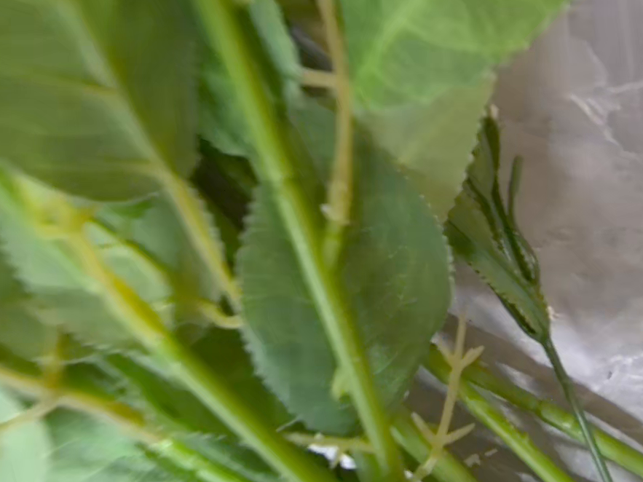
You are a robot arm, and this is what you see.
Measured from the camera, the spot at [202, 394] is 3.8 inches away.
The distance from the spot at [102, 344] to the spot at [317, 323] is 1.7 inches.
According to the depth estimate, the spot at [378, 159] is 3.2 inches from the camera.
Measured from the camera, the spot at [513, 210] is 4.8 inches away.
